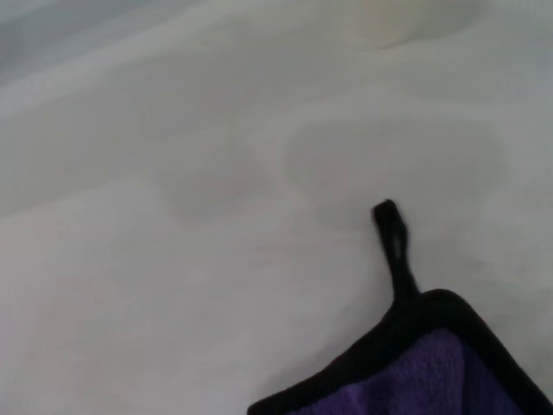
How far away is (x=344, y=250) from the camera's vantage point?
0.23 metres

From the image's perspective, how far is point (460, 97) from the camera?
27.3 cm

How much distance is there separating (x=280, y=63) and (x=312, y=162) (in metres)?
0.07

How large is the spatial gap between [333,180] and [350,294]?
59mm

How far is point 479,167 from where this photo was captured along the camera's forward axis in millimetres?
250

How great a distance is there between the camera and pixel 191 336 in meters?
0.22

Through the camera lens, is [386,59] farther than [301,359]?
Yes

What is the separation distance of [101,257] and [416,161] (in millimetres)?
157

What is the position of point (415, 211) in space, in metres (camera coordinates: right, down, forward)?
(0.061, 0.001, 0.241)

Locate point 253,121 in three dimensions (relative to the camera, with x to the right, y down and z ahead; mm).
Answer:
(-15, -46, 278)

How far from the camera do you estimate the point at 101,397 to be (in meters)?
0.21

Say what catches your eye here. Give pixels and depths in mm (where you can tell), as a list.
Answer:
- cup (406, 17): 305 mm
- rag (432, 376)

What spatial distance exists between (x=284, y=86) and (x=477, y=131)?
103 mm

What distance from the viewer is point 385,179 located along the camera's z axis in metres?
0.25

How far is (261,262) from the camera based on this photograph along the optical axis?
235 mm

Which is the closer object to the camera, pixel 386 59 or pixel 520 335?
pixel 520 335

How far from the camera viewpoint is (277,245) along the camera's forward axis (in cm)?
23.8
